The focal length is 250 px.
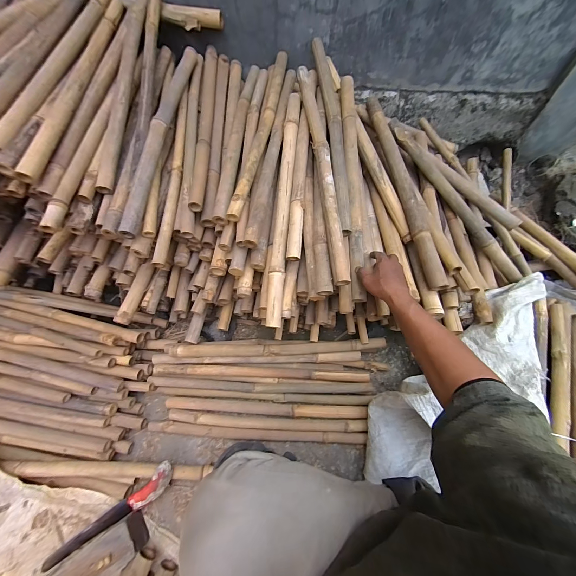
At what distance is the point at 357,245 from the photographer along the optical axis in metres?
0.605

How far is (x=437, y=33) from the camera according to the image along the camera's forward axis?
687mm

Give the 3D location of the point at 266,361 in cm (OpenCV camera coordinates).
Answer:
(-6.2, 21.2, 71.7)

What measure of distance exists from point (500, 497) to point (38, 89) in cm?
95.1

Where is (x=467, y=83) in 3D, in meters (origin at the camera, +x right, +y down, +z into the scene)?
(0.550, -0.627, 0.762)

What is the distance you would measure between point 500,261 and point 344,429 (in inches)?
24.75

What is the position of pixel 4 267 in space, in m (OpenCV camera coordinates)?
(-0.737, -0.051, 0.646)

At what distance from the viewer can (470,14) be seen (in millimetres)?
647

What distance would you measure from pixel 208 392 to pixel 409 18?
1.172m

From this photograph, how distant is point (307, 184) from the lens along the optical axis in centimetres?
64.3

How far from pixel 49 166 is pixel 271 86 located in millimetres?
591

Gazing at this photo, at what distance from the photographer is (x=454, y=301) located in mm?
627

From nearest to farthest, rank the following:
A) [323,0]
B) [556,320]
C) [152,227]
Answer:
[152,227]
[556,320]
[323,0]

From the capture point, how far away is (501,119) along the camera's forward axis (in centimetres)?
80.7

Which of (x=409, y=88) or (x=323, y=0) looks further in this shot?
(x=409, y=88)

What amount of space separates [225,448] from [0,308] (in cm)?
74.2

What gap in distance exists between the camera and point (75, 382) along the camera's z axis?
0.642 metres

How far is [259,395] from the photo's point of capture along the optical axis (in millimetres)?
704

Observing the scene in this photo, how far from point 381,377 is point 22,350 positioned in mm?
977

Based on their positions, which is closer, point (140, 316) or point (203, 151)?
point (203, 151)

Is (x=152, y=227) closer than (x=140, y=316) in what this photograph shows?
Yes

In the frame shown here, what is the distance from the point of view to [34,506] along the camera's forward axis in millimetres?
602

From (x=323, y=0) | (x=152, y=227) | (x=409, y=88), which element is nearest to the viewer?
(x=152, y=227)
